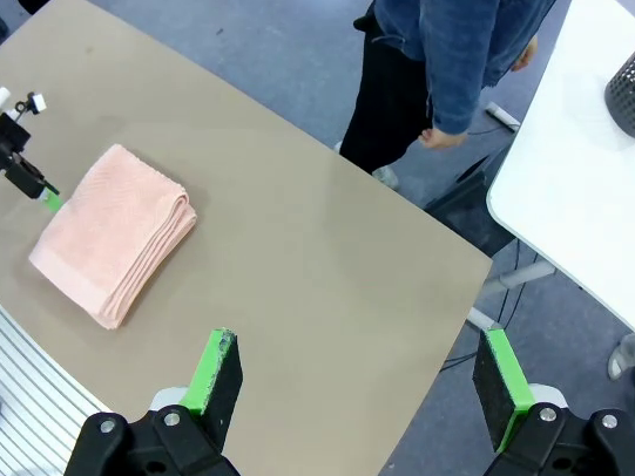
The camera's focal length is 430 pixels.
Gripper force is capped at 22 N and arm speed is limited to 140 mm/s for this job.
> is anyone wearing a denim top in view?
Yes, the person standing by the table has one on.
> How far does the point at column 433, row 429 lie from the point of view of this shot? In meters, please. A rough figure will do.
1.52 metres
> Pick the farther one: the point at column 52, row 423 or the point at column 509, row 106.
the point at column 509, row 106
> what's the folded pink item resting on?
It's on the tan tabletop.
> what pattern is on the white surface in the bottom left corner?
It has thin parallel dark stripes.
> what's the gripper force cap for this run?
The gripper force cap is 22 N.
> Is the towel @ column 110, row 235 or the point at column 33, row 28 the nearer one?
the towel @ column 110, row 235
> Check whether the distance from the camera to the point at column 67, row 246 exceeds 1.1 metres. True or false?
false
